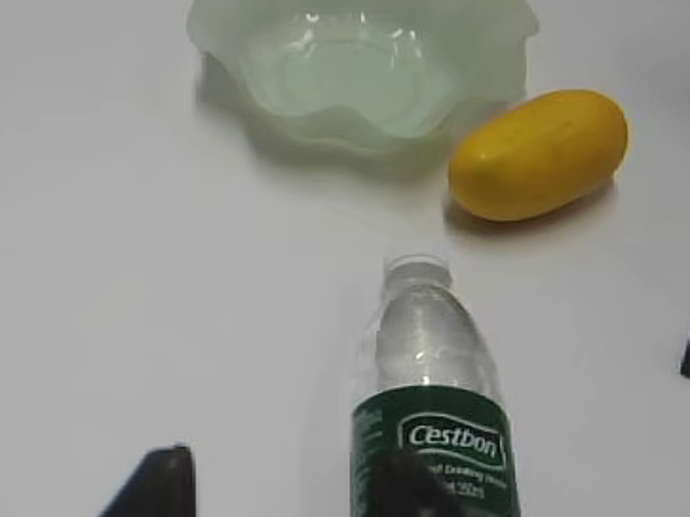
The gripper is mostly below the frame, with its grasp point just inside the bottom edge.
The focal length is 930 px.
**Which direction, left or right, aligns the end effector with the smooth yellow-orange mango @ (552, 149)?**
right

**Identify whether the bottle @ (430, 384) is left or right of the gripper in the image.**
right

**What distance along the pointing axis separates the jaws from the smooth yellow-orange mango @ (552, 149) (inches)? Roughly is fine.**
15 inches

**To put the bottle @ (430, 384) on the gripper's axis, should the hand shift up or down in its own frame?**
down

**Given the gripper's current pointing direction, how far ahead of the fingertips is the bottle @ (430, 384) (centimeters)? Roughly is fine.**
23 centimeters

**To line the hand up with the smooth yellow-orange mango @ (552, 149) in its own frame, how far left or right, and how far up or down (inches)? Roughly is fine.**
right: 6 inches and down: 2 inches

